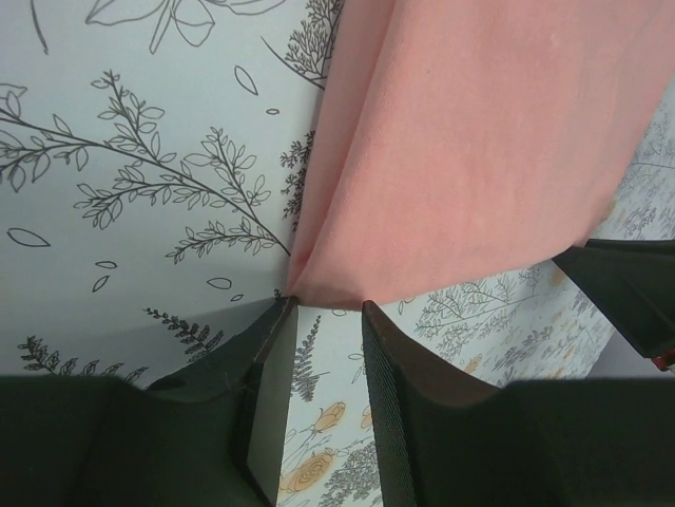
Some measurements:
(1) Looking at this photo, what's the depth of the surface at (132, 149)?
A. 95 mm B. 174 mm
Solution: A
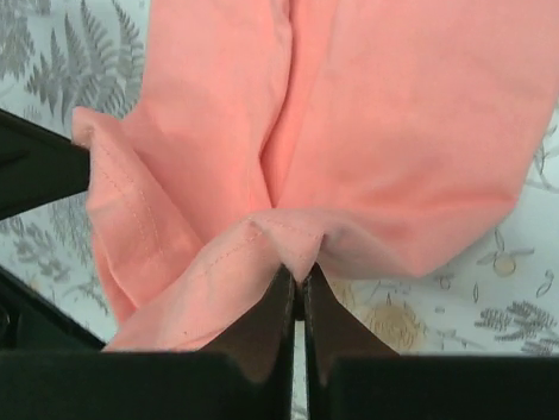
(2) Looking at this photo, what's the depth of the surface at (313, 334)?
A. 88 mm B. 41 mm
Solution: A
